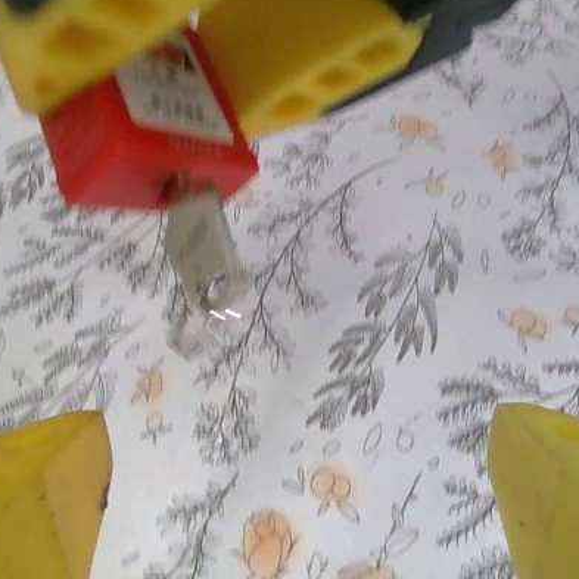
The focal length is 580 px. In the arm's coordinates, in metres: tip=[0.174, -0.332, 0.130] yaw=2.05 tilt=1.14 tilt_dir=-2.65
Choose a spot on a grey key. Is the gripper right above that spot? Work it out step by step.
Grey key: pixel (199, 258)
Where the gripper would land: (314, 559)
Error right in the image ≈ -0.017 m
Error up in the image ≈ 0.029 m
Image right, in the arm's axes = (cos(yaw), sin(yaw)) = (cos(2.05), sin(2.05)) = (-0.461, 0.887)
Image up, in the arm's axes = (-sin(yaw), cos(yaw)) = (-0.887, -0.461)
Move = error right × image right + error up × image up = -0.017 × (-0.461, 0.887) + 0.029 × (-0.887, -0.461) = (-0.018, -0.028) m
Target = tip + move = (0.174, -0.332) + (-0.018, -0.028) = (0.156, -0.360) m
Length of the move = √((-0.018)² + (-0.028)²) = 0.033 m
Lined up (within 0.02 m)? 0.033 ≥ 0.02, so no
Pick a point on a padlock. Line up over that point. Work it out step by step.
Padlock: pixel (145, 145)
Where the gripper would land: (314, 559)
Error right in the image ≈ -0.025 m
Error up in the image ≈ 0.041 m
Image right, in the arm's axes = (cos(yaw), sin(yaw)) = (cos(2.05), sin(2.05)) = (-0.461, 0.887)
Image up, in the arm's axes = (-sin(yaw), cos(yaw)) = (-0.887, -0.461)
Move = error right × image right + error up × image up = -0.025 × (-0.461, 0.887) + 0.041 × (-0.887, -0.461) = (-0.025, -0.041) m
Target = tip + move = (0.174, -0.332) + (-0.025, -0.041) = (0.149, -0.373) m
Length of the move = √((-0.025)² + (-0.041)²) = 0.048 m
Lined up before moving (within 0.02 m)? 0.048 ≥ 0.02, so no
